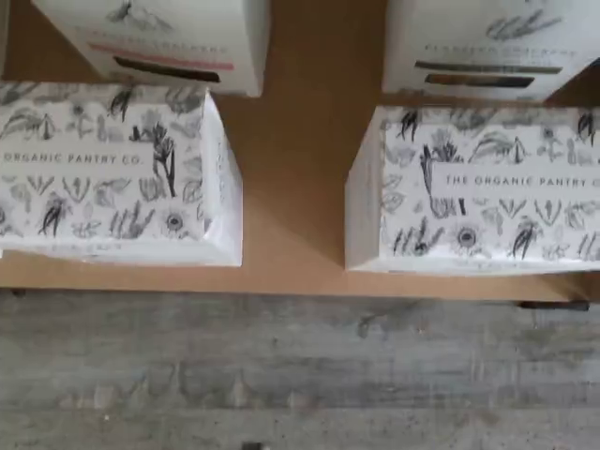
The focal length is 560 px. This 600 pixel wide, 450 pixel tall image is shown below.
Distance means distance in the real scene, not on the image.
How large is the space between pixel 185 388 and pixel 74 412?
3.53 inches

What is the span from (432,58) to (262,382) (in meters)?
0.283

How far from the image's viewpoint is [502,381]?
47.7 cm

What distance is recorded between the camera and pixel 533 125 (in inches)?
9.20

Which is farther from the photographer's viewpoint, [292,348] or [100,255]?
[292,348]

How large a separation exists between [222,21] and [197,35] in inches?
1.00

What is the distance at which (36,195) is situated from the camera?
0.746ft

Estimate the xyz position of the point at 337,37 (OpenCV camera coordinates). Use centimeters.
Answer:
(2.2, -14.9, 42.8)

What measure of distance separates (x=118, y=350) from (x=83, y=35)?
9.82 inches

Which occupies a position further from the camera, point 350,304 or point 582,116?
point 350,304

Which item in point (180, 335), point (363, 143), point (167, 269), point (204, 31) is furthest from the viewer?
point (180, 335)

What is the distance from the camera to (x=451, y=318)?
1.583ft

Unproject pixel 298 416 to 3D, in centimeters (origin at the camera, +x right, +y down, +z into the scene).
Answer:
(-0.8, 14.9, 46.6)

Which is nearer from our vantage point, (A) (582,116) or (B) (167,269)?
(A) (582,116)

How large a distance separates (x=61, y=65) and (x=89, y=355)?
0.751 ft

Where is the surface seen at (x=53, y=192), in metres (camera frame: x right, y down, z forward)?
(-0.102, -0.017, 0.227)

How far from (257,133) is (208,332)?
172mm

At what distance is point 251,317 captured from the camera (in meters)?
0.476

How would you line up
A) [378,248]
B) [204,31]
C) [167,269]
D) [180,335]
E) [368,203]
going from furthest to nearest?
[180,335]
[167,269]
[204,31]
[368,203]
[378,248]

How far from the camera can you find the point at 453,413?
18.56 inches

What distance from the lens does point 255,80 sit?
1.266 ft

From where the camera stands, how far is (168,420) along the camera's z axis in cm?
46.1

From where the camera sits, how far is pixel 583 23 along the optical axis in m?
0.309
